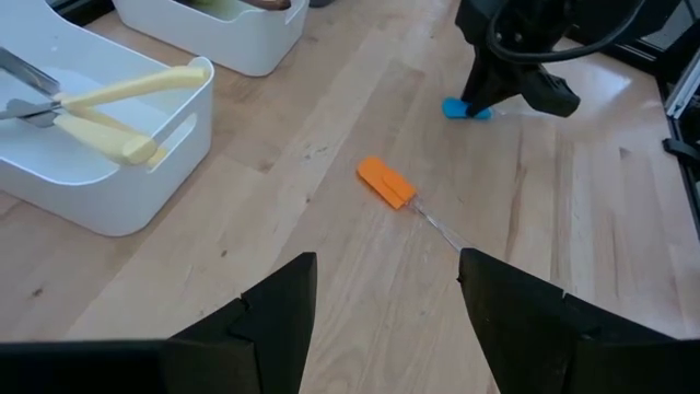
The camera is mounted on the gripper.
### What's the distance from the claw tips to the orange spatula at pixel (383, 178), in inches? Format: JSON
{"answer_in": 9.2}

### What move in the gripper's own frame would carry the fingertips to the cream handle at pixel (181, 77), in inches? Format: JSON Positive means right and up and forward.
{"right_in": -5.2, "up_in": 2.1, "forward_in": 6.6}

